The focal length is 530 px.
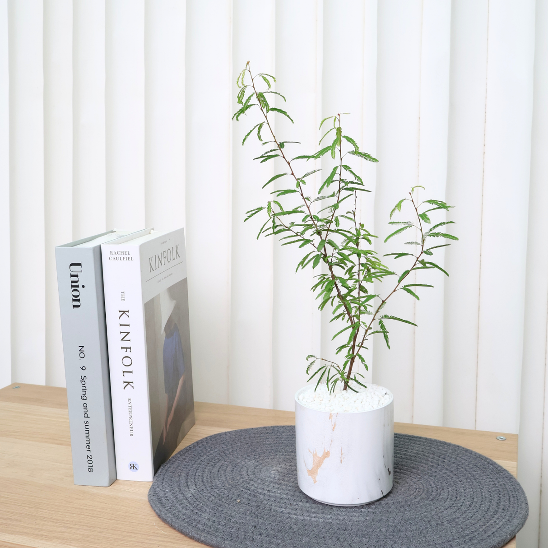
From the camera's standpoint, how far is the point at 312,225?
1.96 feet

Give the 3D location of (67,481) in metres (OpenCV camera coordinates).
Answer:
(-0.26, 0.26, 0.66)

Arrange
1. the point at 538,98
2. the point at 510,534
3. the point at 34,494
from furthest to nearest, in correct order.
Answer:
the point at 538,98 > the point at 34,494 > the point at 510,534

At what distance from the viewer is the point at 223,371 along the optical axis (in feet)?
3.30

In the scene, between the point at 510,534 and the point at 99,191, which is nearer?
the point at 510,534

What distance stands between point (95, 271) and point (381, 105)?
54 cm

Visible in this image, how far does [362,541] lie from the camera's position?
52cm

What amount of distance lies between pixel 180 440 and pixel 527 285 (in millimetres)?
601

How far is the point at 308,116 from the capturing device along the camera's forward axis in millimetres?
905

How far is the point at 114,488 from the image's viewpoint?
0.65 m

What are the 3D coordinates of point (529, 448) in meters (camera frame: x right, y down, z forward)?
(0.43, 0.29, 0.89)

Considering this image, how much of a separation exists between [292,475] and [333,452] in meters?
0.12

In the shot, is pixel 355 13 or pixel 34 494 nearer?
pixel 34 494

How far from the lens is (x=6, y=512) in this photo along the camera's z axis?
59cm

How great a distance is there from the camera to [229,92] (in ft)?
3.06

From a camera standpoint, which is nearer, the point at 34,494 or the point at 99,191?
the point at 34,494

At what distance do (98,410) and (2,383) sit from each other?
0.62m

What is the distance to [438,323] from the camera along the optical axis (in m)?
0.90

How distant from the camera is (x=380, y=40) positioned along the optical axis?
87 cm

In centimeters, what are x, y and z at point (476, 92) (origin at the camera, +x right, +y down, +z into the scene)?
(32, -29, 85)

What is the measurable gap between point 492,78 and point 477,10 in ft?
0.35

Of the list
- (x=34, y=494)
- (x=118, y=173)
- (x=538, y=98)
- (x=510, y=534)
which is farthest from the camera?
(x=118, y=173)
